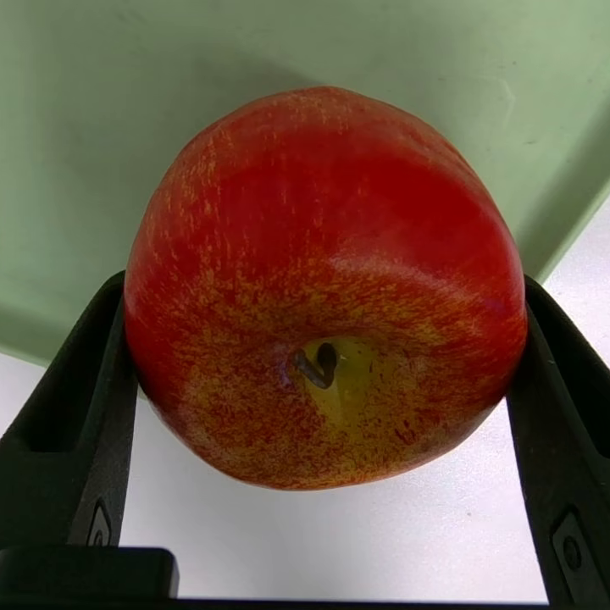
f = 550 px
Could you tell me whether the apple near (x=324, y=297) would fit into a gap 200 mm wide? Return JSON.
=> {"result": true}
